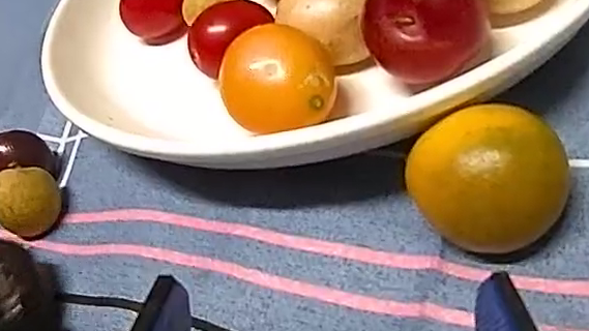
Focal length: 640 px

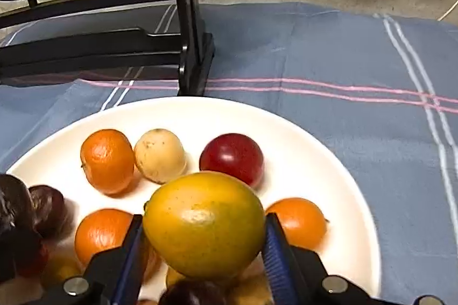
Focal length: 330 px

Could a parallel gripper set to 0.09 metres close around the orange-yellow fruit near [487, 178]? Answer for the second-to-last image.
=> yes
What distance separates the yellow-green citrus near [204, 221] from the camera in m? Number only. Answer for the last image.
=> 0.098
